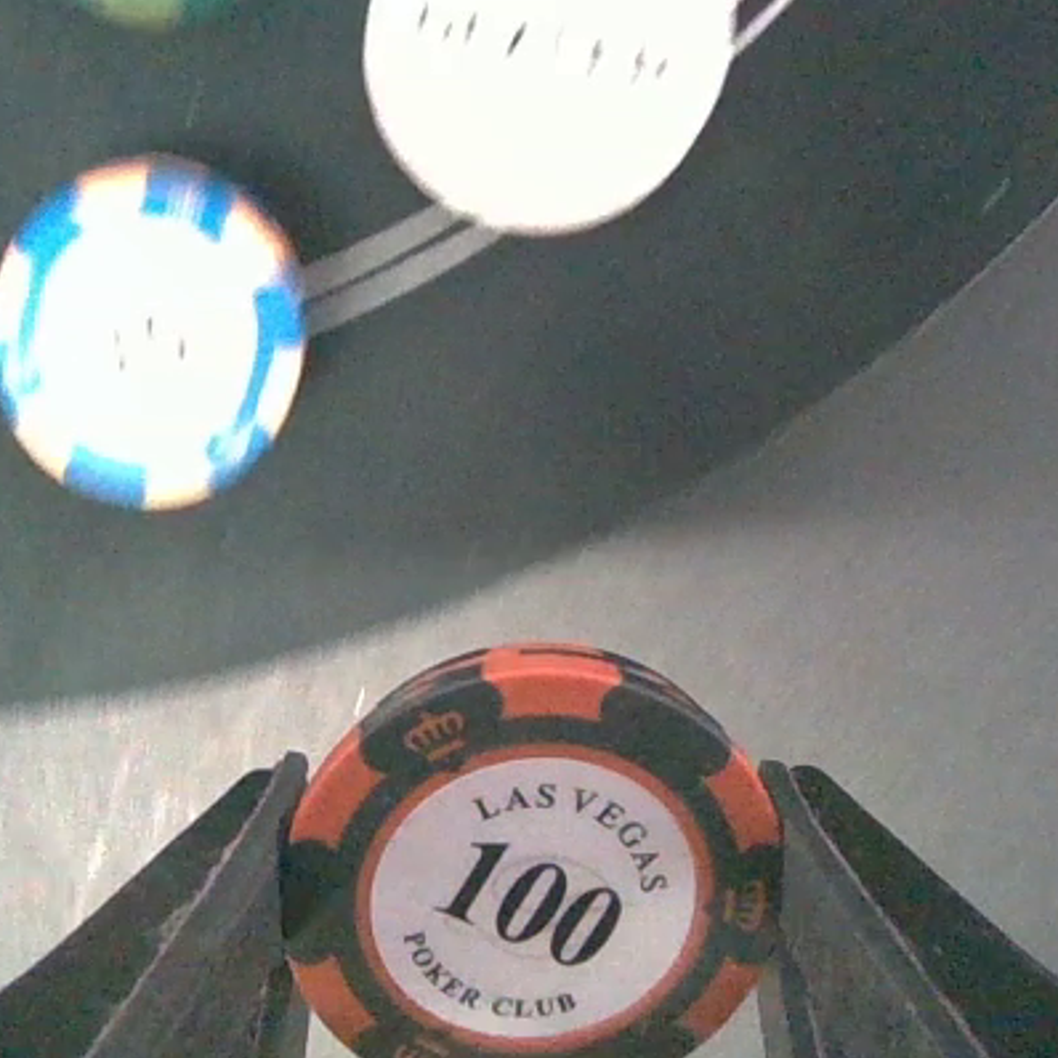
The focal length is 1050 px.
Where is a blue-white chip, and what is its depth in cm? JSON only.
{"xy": [150, 322], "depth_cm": 13.3}
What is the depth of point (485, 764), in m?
0.08
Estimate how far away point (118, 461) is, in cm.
13.5
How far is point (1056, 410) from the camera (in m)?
0.15
